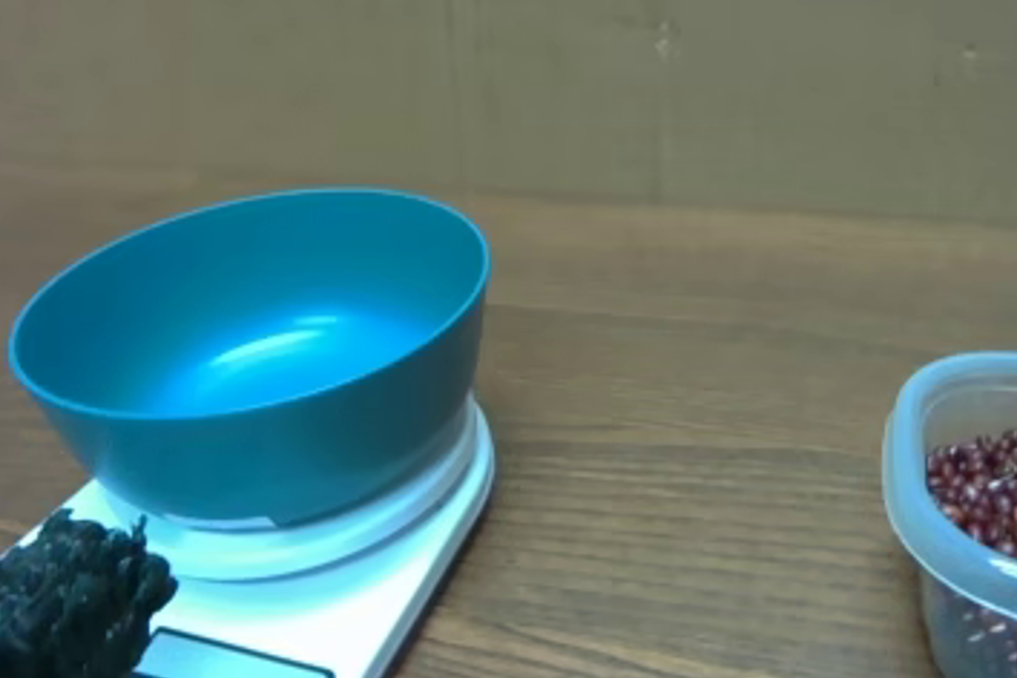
[request] Tell me the width of the bowl at pixel (x=245, y=351) in the real world.
[reply] The real width of the bowl at pixel (x=245, y=351) is roughly 135 millimeters.
[request] Would you say the white scale or the bowl at pixel (x=245, y=351) is farther from the camera?
[reply] Of the white scale and the bowl at pixel (x=245, y=351), the camera is farther from the bowl.
[request] If I drew a straight line from the white scale at pixel (x=282, y=627) to the bowl at pixel (x=245, y=351), how long would it be?
[reply] Taking depth into account, the white scale at pixel (x=282, y=627) and the bowl at pixel (x=245, y=351) are 142 millimeters apart.
